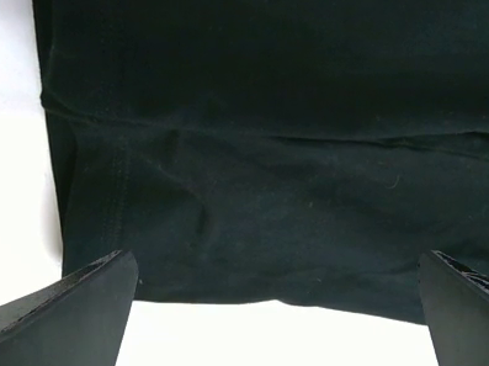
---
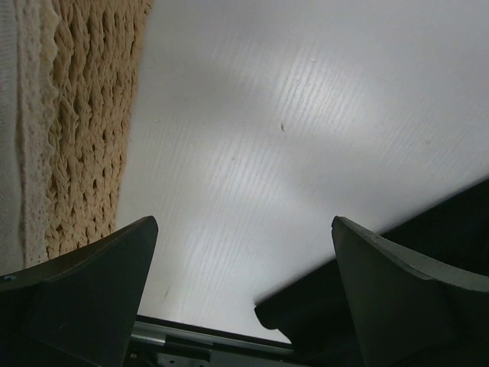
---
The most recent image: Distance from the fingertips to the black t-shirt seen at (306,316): 0.26 metres.
